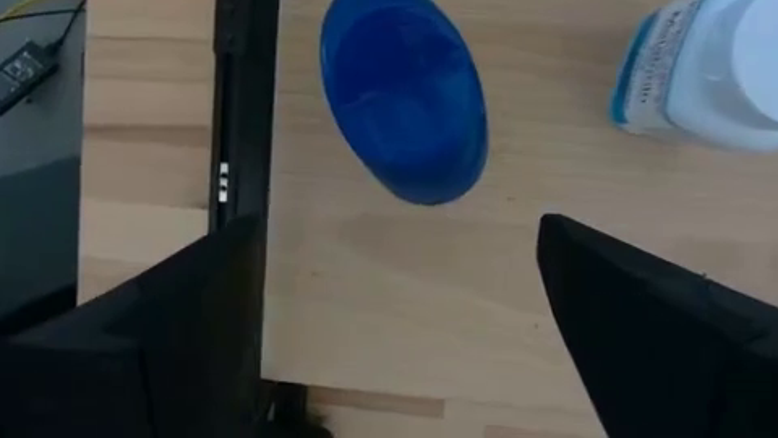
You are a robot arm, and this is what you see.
<question>lateral offset of the bottle from the gripper fingers?
a: 9 centimetres to the left b: 9 centimetres to the right</question>
<answer>b</answer>
<question>7 centimetres forward along the gripper axis — would that still leave it short of the bottle?
a: Yes b: No</question>
<answer>b</answer>
